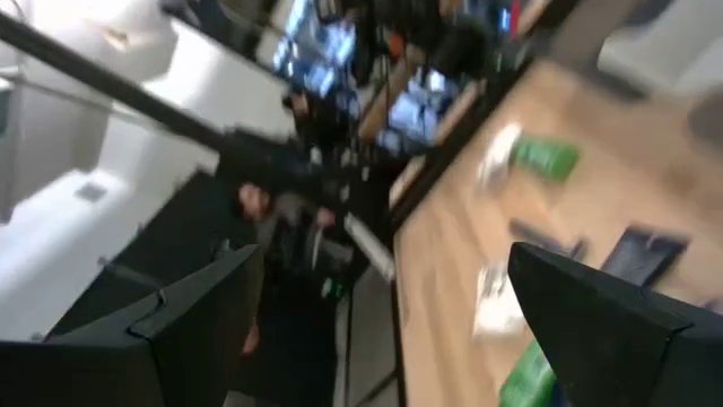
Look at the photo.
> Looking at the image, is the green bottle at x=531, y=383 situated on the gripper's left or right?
Right
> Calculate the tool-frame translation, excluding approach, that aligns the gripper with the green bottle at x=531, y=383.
5.0 in to the right, then 7.3 in down
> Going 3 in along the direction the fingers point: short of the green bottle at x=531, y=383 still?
Yes
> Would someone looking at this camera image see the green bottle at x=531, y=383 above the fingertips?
No
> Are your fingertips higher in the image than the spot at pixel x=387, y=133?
No
